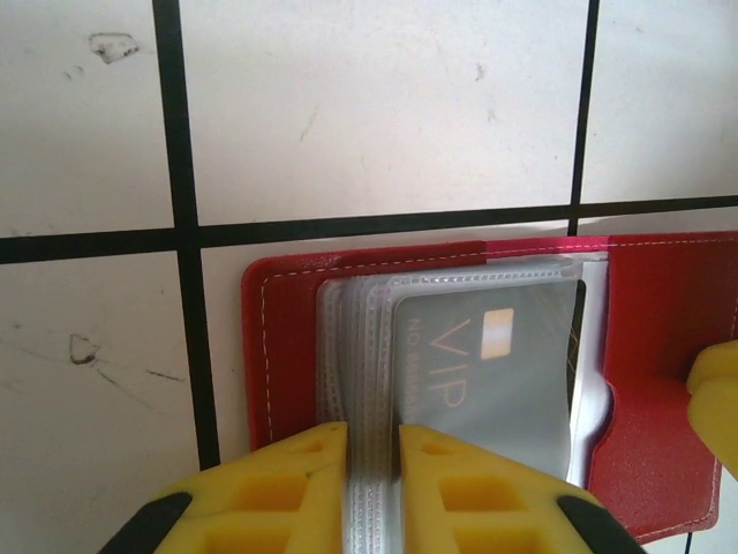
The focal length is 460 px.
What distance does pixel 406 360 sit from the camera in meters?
0.092

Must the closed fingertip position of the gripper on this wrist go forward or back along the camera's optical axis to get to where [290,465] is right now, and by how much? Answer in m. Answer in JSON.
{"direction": "back", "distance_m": 0.022}

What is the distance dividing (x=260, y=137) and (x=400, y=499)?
75mm

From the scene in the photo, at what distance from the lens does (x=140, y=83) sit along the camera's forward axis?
0.235 ft

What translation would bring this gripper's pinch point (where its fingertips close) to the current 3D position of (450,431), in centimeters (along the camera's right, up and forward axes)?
(1.7, 0.1, 0.6)

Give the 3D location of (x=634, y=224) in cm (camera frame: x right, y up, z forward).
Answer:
(8.2, 1.7, 13.8)

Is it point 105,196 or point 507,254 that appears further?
point 507,254

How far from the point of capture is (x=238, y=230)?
0.083 meters

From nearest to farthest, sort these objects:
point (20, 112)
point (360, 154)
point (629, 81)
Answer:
point (20, 112), point (360, 154), point (629, 81)

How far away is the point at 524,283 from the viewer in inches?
3.98

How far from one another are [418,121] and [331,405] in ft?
0.202

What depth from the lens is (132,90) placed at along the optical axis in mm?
71

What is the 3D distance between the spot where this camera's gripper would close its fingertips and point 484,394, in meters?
0.028

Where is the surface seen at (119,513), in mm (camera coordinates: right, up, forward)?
(-46, -43, 84)

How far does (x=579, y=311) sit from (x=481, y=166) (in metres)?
0.043

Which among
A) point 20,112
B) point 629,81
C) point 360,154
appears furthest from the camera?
point 629,81

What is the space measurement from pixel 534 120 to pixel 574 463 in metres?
0.098

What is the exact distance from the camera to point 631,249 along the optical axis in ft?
0.410

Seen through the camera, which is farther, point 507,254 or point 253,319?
point 507,254

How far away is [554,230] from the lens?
0.122m

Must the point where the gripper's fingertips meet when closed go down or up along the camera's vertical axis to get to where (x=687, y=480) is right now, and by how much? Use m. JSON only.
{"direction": "down", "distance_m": 0.033}

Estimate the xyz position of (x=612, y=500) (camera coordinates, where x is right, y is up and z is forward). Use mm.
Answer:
(77, -69, 142)

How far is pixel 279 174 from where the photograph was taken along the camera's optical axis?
0.279ft

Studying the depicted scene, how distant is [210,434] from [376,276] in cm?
4.5

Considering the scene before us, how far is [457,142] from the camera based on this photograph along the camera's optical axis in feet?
0.334

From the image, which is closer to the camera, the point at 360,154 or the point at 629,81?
the point at 360,154

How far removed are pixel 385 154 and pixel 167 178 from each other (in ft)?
0.139
